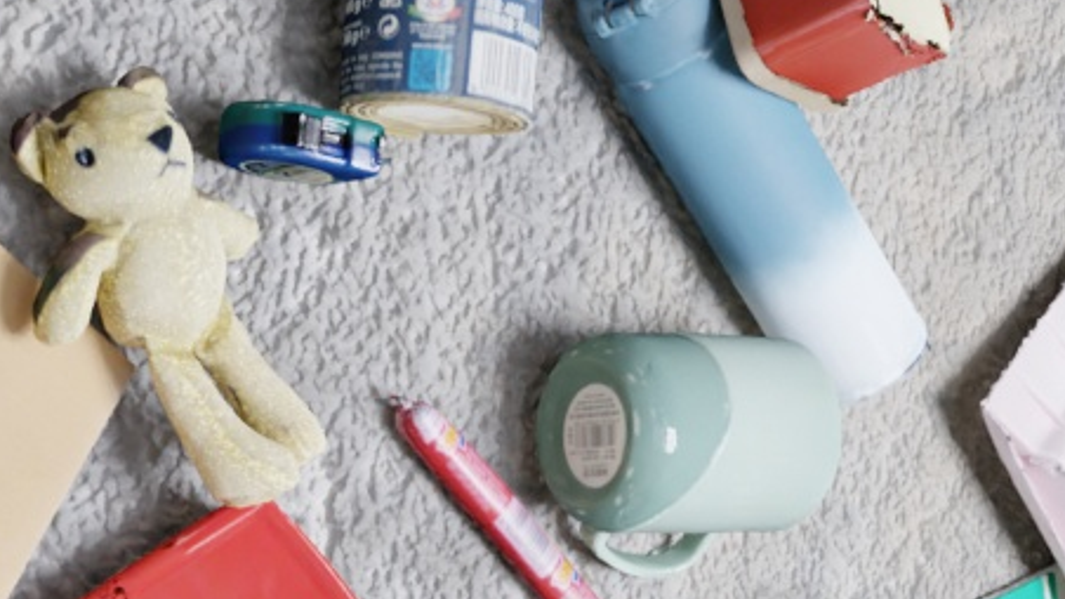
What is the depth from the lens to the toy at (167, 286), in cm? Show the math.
Opposite edges: (90, 88), (223, 506)
Physical size across the line of sight ≈ 15.4 cm
Size in pixels = √((223 - 90)² + (506 - 88)²) = 439 px
Focal length ≈ 2160 px
Depth = focal length · physical size / size in pixels = 2160 · 15.4 / 439 = 75.8 cm
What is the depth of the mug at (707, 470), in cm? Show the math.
Opposite edges: (534, 449), (842, 449)
Physical size across the line of sight ≈ 12.8 cm
Size in pixels = 842 - 534 = 308 px
Depth = focal length · physical size / size in pixels = 2160 · 12.8 / 308 = 89.8 cm
